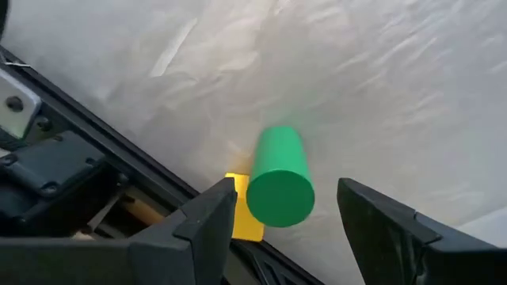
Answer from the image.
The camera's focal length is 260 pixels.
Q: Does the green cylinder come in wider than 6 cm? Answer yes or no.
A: no
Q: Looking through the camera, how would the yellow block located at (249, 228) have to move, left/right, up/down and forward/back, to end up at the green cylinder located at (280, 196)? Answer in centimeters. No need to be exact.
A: right 2 cm, up 3 cm and back 5 cm
